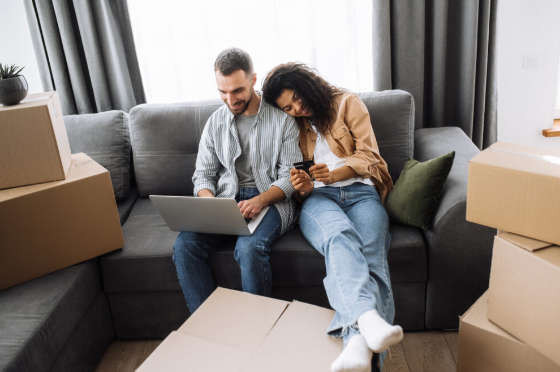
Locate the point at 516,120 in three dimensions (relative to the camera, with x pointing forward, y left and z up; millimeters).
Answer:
(2586, -1382, 386)

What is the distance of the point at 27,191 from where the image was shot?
1.53m

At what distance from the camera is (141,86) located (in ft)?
8.45

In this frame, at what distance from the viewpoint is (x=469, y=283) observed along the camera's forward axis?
1.62 metres

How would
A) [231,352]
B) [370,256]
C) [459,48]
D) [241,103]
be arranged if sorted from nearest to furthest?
[231,352] → [370,256] → [241,103] → [459,48]

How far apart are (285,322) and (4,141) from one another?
1.14 meters

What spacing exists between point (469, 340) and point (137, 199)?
65.7 inches

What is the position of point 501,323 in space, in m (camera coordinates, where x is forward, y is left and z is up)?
(1.23, -0.62, -0.38)

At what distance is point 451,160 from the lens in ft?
5.35

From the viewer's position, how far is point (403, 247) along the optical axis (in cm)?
161

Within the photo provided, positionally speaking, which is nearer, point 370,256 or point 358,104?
point 370,256

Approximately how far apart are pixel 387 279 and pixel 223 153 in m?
0.87

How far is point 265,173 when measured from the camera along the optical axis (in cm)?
184

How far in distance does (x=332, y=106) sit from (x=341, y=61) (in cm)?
72

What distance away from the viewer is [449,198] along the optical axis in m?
1.58

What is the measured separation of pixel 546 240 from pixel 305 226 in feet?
2.59

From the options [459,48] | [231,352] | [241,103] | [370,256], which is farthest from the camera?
[459,48]

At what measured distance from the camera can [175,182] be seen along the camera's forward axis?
217cm

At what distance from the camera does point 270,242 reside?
163cm

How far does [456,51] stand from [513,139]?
714 millimetres

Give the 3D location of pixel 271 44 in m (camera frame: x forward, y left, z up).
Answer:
(2.50, 0.05, 0.80)

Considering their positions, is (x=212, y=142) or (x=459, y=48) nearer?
(x=212, y=142)

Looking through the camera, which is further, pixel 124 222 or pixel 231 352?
pixel 124 222
